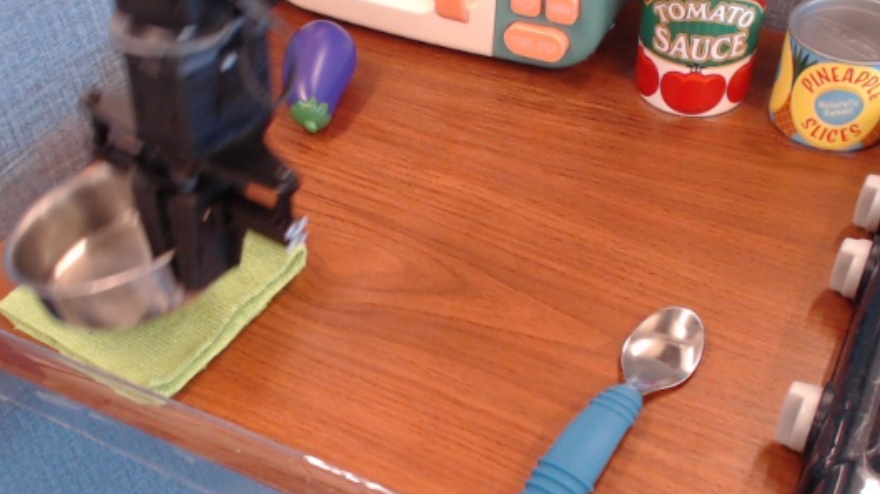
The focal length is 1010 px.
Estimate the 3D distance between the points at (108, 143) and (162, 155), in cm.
4.4
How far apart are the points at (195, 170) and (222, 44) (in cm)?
6.1
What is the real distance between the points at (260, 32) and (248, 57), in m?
0.01
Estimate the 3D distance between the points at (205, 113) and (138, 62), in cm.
2.8
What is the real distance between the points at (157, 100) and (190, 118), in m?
0.01
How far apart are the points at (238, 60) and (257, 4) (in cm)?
2.3
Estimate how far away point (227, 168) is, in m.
0.35
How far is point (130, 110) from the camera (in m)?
0.38
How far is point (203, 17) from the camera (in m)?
0.34
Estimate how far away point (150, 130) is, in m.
0.36
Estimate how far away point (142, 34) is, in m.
0.33
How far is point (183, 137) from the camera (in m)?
0.35
